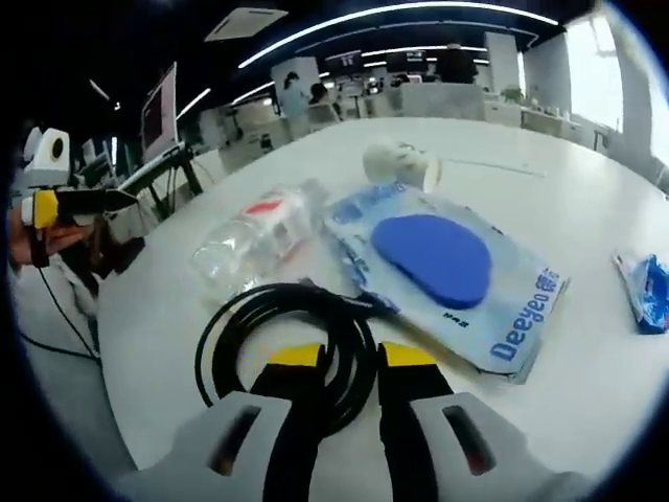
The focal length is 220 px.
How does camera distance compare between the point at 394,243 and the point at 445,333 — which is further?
the point at 394,243

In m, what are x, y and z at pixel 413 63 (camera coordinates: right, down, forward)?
(0.955, -2.579, 2.261)

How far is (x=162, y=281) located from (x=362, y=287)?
0.263 m

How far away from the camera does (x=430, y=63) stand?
218.9 cm

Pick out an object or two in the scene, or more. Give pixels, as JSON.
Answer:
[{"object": "small blue wrapper", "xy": [648, 293]}, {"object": "white table", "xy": [584, 188]}, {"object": "coiled black cable", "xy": [275, 315]}, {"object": "clear plastic bottle", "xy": [251, 235]}]

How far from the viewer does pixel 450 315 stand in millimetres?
124

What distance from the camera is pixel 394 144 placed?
245 millimetres

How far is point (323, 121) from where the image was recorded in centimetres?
249.5

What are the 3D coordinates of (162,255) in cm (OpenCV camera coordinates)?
(-30.3, 1.9, 27.2)

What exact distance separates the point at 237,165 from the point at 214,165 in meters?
2.653

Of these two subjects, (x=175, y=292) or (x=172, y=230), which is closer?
(x=175, y=292)

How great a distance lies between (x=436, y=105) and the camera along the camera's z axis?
2.965 ft

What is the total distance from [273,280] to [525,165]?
1.505 ft

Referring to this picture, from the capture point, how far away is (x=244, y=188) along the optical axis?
1.375 feet

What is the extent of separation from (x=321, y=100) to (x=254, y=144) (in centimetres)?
266.6

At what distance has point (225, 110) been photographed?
3.731m

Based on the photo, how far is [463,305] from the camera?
4.88 inches

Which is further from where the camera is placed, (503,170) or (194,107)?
(194,107)
